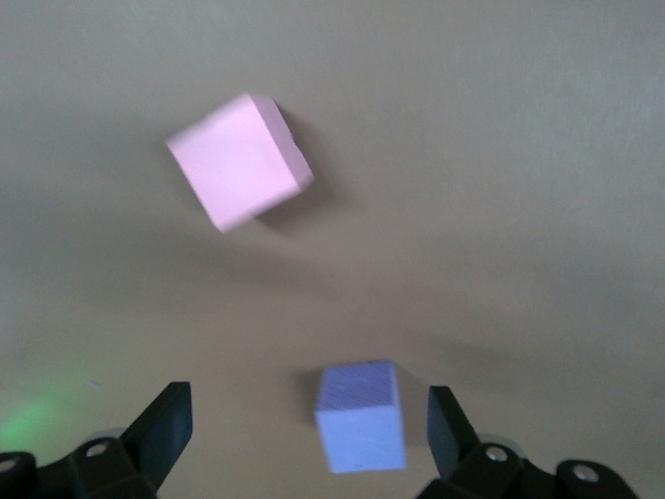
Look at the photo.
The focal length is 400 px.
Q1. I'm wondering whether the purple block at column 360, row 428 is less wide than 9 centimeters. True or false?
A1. true

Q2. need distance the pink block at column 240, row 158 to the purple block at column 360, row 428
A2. 20 centimeters

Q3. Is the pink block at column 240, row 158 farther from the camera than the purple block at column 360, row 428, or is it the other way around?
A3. the purple block

